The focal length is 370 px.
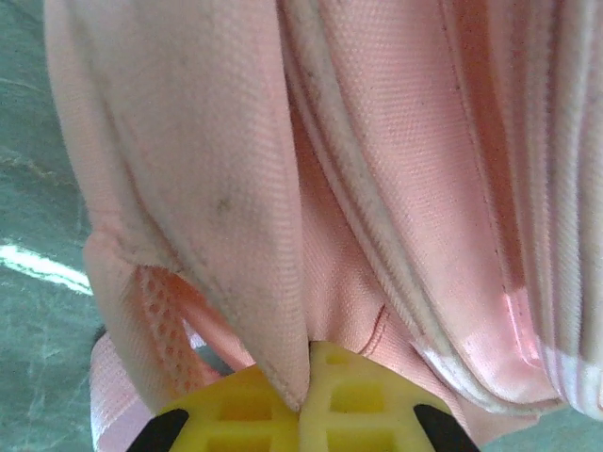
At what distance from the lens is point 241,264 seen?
69mm

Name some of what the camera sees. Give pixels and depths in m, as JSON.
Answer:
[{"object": "pink fabric", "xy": [273, 311], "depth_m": 0.071}]

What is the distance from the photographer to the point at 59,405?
0.459 ft

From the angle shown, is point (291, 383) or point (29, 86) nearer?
point (291, 383)

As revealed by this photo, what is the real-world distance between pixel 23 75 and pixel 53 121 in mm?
13

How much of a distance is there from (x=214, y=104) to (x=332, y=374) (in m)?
0.056

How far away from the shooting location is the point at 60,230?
0.388ft

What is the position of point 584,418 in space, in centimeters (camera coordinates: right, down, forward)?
(27.6, 18.4, 35.4)

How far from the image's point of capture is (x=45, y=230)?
0.383 ft

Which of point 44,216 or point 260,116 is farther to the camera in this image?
point 44,216

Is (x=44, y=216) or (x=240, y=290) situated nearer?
(x=240, y=290)

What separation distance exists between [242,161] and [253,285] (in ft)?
0.076

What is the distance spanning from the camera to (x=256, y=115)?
0.062 meters

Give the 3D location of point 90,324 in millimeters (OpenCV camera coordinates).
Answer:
(-75, 35, 133)

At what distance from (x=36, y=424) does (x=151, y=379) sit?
0.093 metres

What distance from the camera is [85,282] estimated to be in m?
0.127

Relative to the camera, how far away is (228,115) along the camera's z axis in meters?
0.061

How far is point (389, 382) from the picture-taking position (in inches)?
2.85
